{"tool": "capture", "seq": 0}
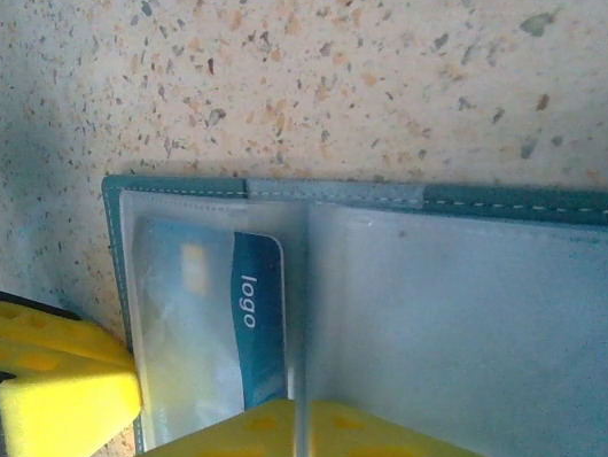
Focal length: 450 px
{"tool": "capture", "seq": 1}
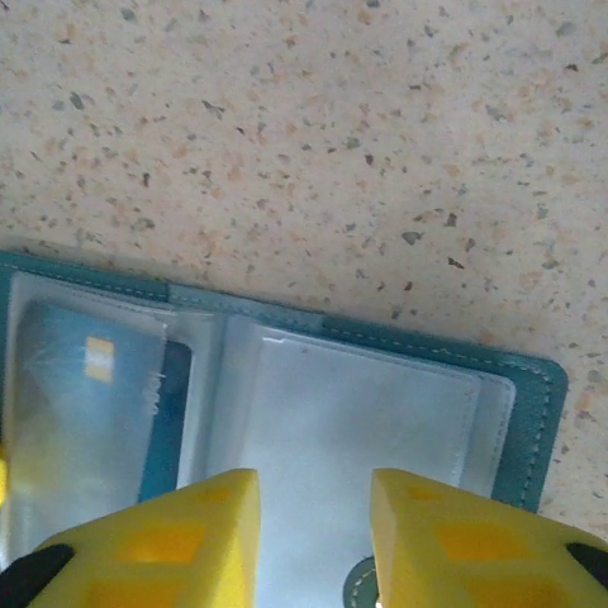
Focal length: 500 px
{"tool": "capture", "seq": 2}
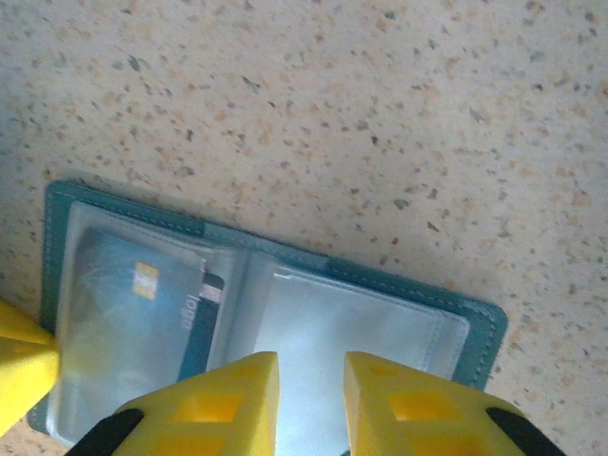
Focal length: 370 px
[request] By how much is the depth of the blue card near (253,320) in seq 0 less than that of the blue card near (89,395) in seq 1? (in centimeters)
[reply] 2.5 centimetres
